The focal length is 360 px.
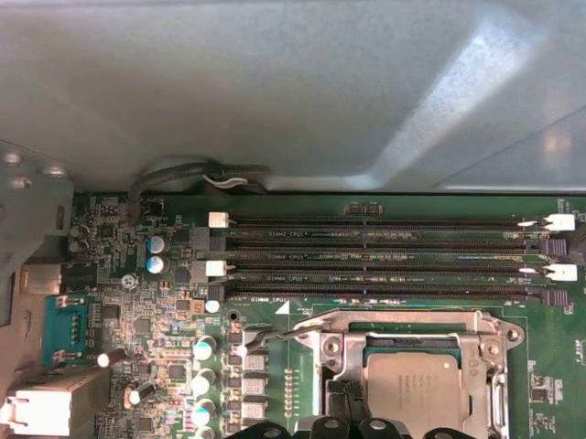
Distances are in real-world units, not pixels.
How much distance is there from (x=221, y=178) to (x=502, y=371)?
0.477ft

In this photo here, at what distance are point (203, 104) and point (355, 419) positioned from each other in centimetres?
9.5

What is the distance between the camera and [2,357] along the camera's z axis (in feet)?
0.456

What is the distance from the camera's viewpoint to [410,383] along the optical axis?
153 millimetres

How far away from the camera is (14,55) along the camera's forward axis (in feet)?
0.196

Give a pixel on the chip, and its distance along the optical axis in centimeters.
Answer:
(412, 393), 15.3 centimeters

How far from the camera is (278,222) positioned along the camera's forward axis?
168 millimetres

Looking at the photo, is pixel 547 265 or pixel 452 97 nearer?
pixel 452 97

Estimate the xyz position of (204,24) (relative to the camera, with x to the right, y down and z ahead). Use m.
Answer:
(-0.013, -0.029, 0.052)

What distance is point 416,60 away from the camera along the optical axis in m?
0.061

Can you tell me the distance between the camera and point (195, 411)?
0.157m

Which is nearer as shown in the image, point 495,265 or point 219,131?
point 219,131

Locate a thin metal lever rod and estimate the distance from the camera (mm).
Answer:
(270, 337), 162 mm

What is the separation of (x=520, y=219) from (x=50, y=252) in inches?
8.28

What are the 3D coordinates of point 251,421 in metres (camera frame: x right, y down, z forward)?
(-0.018, 0.087, 0.158)

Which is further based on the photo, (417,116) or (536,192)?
(536,192)

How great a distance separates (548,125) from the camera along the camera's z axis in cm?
8.0

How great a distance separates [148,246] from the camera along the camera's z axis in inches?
6.43

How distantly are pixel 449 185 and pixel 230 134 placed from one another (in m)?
0.099
